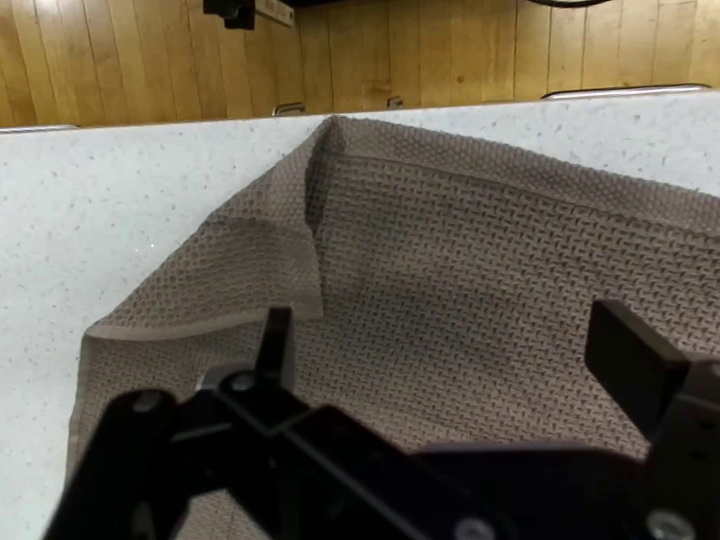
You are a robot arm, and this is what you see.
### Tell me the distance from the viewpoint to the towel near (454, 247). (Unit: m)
0.27 meters from the camera.

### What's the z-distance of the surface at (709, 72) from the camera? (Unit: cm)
The camera is 97 centimeters from the surface at (709, 72).

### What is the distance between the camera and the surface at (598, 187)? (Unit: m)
Maybe 0.25 meters.

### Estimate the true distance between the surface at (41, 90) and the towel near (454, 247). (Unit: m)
Roughly 1.28 meters.

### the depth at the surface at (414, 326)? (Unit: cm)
About 29 centimeters.

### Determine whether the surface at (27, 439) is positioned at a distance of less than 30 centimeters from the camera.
no

